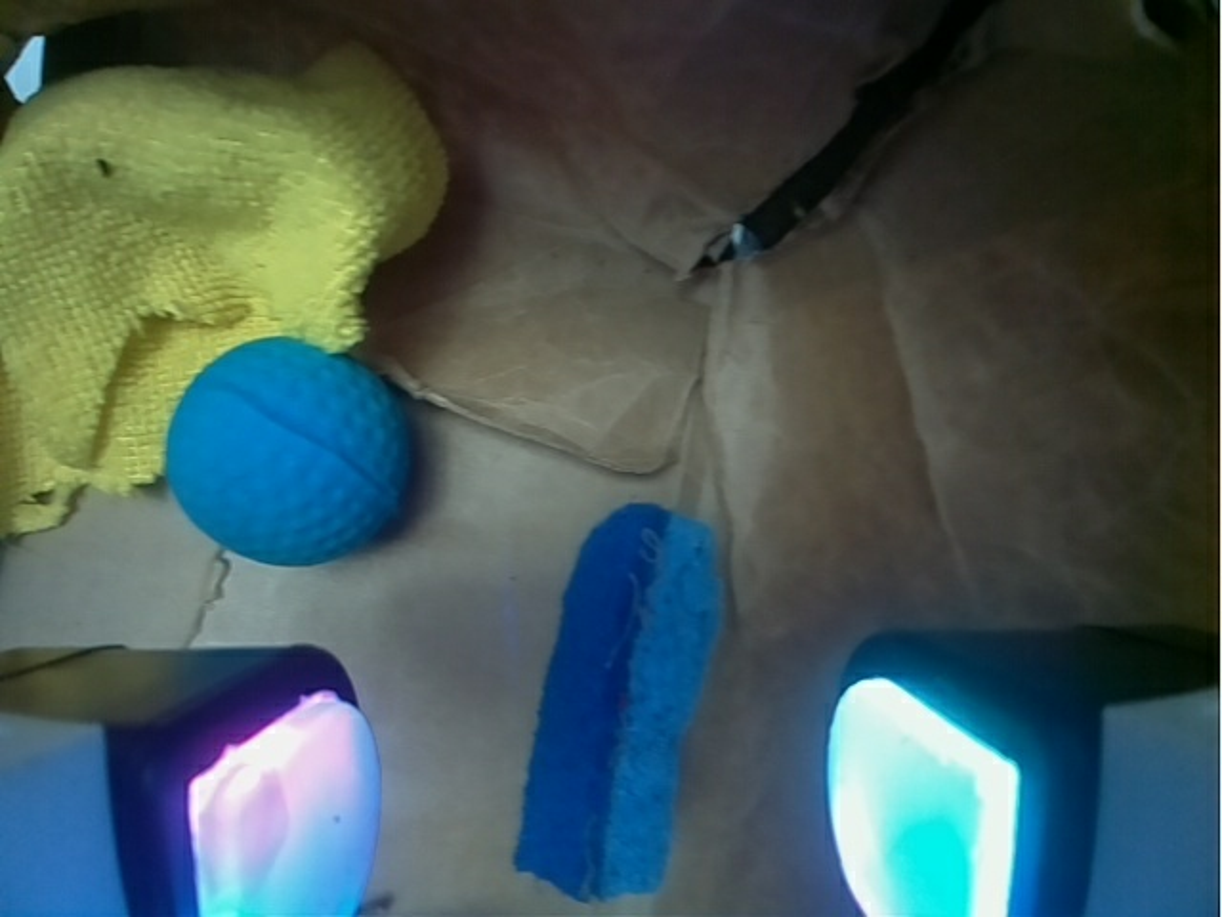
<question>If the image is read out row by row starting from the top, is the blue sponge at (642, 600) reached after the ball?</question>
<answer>yes</answer>
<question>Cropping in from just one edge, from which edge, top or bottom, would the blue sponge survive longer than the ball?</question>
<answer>top</answer>
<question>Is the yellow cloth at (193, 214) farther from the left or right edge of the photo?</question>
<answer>right</answer>
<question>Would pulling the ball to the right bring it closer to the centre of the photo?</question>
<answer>yes</answer>
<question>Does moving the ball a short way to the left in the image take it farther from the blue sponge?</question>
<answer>yes</answer>
